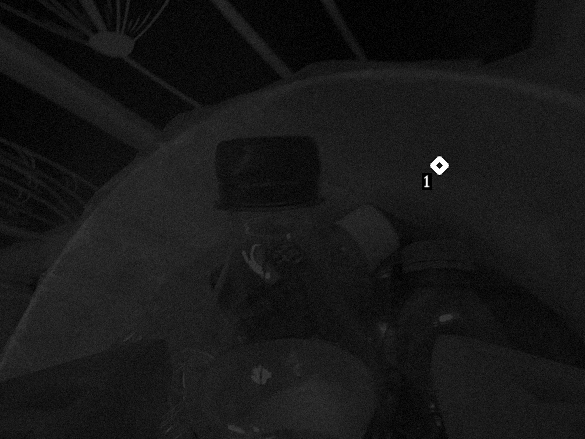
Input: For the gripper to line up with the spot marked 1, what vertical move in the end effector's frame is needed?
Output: Up 34 millimeters.
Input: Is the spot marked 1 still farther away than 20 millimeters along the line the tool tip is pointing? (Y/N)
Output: Y.
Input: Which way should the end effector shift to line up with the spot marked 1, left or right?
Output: Right.
